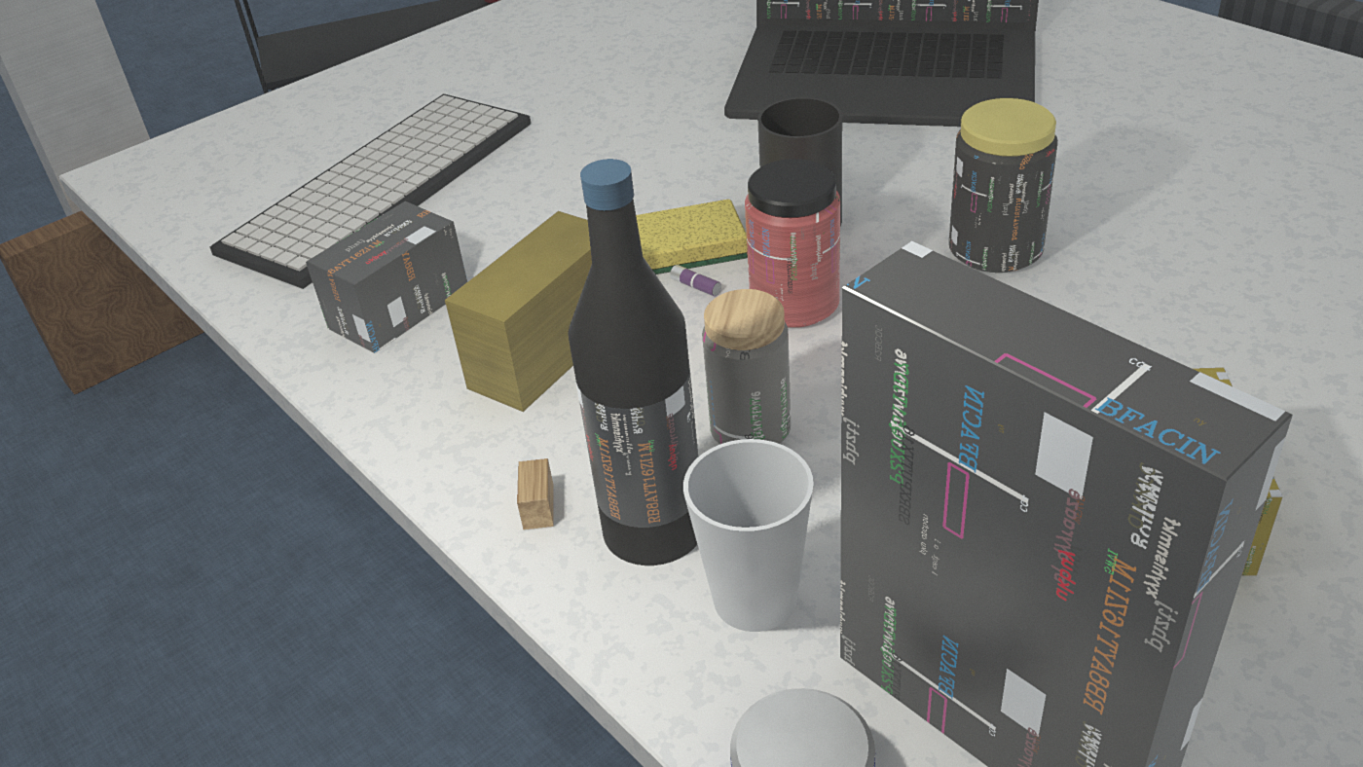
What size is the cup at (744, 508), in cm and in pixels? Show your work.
Real span ≈ 12.7 cm
Edges: (728, 624), (754, 439)
Apparent span = √((754 - 728)² + (624 - 439)²) = 187 px
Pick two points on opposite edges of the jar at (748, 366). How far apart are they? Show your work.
Real span ≈ 6.2 cm
Edges: (705, 368), (789, 365)
Apparent span = √((789 - 705)² + (368 - 365)²) = 84 px
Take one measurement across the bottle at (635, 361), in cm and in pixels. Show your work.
Real span ≈ 7.3 cm
Edges: (574, 368), (688, 355)
Apparent span = √((688 - 574)² + (368 - 355)²) = 115 px
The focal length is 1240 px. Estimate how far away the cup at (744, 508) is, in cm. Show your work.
Depth = focal length × real span / apparent span = 1240 × 12.7 / 187 = 84.2 cm
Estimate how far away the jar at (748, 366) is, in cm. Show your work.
Depth = focal length × real span / apparent span = 1240 × 6.2 / 84 = 91.5 cm
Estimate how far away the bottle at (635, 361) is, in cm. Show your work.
Depth = focal length × real span / apparent span = 1240 × 7.3 / 115 = 78.7 cm
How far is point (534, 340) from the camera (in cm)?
101.0
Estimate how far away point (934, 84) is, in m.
1.386
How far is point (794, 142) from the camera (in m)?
1.117
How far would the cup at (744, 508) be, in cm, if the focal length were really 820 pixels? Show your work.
Depth = focal length × real span / apparent span = 820 × 12.7 / 187 = 55.7 cm
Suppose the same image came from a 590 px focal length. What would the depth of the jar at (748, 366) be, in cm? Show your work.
Depth = focal length × real span / apparent span = 590 × 6.2 / 84 = 43.5 cm
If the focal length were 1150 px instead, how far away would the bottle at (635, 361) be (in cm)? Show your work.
Depth = focal length × real span / apparent span = 1150 × 7.3 / 115 = 73.0 cm
